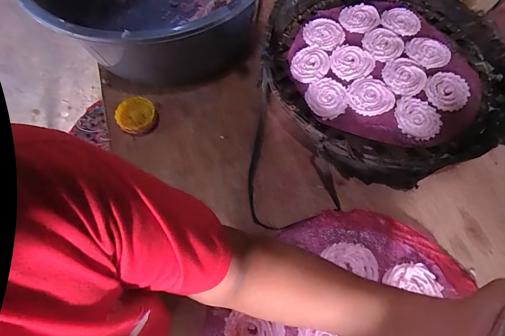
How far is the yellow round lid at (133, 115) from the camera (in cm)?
52.8
